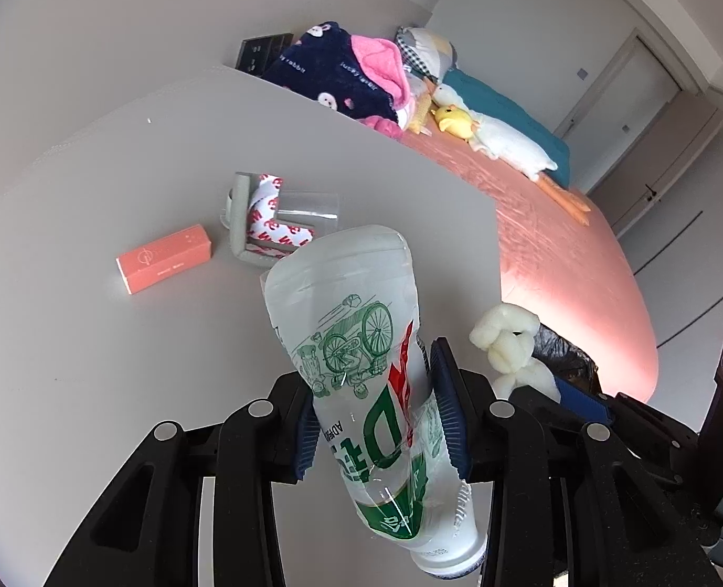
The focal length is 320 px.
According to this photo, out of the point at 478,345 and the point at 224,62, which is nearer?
the point at 478,345

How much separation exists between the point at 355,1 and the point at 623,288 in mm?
1713

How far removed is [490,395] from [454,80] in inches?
77.90

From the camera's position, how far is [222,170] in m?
0.267

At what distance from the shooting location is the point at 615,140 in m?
2.910

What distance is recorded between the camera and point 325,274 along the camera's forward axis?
0.260ft

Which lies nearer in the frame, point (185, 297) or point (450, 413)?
point (450, 413)

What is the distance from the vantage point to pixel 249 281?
219 mm

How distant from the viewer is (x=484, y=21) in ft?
6.034

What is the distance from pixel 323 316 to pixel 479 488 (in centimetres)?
20.1

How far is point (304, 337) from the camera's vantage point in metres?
0.079

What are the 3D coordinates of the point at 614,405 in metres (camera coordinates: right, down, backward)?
(0.148, 0.070, -0.141)

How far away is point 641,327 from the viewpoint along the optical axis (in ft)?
3.709

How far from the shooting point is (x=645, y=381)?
1005mm

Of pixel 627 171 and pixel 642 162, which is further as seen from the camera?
pixel 627 171

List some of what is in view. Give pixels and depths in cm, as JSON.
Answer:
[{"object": "plastic bottle", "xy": [367, 362], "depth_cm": 7.7}, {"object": "pink box", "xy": [165, 265], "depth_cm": 18.2}]

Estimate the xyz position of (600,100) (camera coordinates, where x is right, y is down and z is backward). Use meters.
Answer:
(2.919, -2.356, -2.644)

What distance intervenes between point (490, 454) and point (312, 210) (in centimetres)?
20.3
